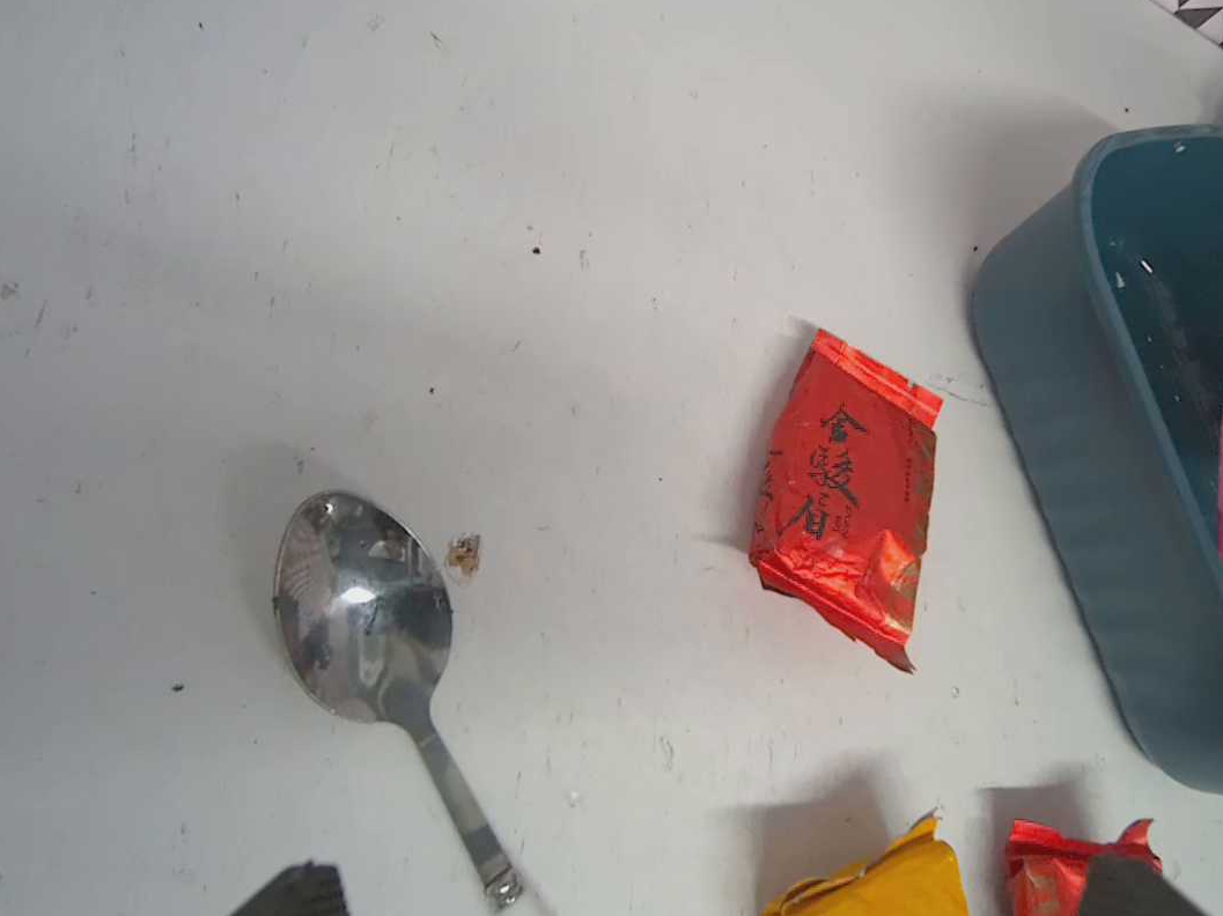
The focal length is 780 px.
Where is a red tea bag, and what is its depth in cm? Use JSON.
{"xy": [842, 515], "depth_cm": 23.3}
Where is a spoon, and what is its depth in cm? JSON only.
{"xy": [365, 611], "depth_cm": 17.2}
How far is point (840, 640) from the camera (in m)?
0.248
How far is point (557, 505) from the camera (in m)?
0.217
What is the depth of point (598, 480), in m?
0.226
